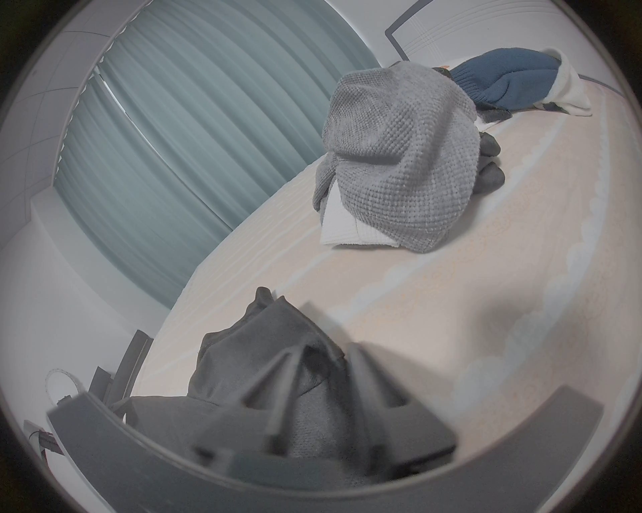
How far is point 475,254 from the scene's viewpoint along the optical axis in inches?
3.30

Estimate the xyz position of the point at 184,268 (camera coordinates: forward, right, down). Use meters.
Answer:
(1.599, -1.500, 0.132)

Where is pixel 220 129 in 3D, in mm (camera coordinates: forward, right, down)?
(993, -740, -945)

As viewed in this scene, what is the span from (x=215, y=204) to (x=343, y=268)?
1520 mm

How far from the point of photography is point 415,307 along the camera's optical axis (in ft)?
0.297

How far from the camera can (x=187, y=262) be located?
1558 mm

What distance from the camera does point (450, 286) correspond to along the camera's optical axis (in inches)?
3.31

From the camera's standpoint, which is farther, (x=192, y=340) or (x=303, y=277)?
(x=192, y=340)

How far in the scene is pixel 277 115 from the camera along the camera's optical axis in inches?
40.01

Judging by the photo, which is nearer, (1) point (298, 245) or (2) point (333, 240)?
(2) point (333, 240)

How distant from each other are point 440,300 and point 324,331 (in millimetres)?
77

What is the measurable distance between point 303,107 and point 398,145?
138.8cm

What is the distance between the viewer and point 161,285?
5.318 ft

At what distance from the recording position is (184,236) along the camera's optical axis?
4.611ft

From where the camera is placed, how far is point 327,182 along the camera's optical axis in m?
0.222

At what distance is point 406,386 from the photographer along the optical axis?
0.214 feet

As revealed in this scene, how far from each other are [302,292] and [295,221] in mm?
213

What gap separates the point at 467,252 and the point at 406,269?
1.64 inches

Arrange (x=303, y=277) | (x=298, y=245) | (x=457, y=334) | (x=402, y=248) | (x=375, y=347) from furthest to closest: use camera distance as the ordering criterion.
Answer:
(x=298, y=245)
(x=303, y=277)
(x=402, y=248)
(x=375, y=347)
(x=457, y=334)

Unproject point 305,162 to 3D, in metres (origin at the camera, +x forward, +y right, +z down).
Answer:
(1.220, -0.113, -0.718)

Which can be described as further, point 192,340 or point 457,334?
point 192,340

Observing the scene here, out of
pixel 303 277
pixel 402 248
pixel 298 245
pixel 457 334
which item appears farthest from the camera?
pixel 298 245

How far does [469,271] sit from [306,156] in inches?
53.93
